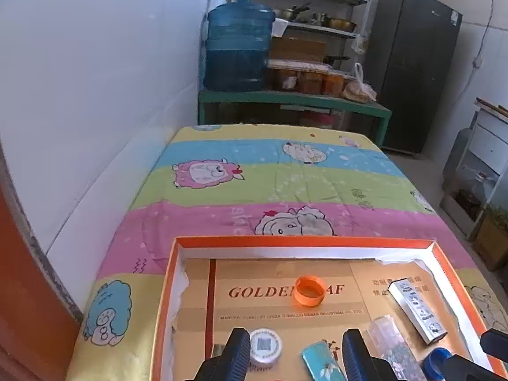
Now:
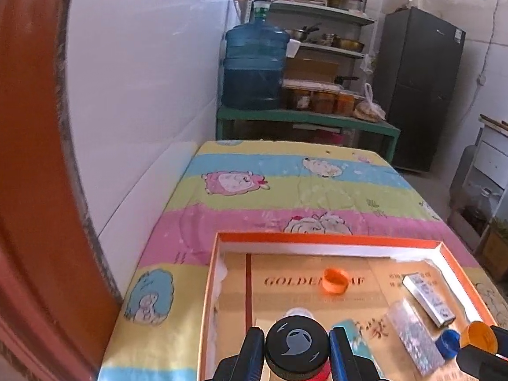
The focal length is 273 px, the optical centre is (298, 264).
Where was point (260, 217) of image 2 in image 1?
[229, 214]
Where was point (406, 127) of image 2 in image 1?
[397, 108]
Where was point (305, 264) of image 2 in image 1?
[277, 271]
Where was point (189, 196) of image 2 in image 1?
[157, 191]
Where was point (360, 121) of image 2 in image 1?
[349, 102]
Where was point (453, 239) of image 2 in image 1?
[446, 235]
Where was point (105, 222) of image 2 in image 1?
[54, 235]
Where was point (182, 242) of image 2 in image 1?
[144, 247]
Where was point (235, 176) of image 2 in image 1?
[208, 166]
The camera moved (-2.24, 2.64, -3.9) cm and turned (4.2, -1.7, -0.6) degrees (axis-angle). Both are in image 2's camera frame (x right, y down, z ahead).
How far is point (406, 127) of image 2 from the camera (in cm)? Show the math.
Same point in image 1: (397, 108)
Lens distortion: too large to triangulate
Estimated depth ≈ 191.5 cm
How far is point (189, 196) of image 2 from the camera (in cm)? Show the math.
Same point in image 1: (157, 191)
Lens distortion: too large to triangulate
Estimated depth ≈ 41.0 cm
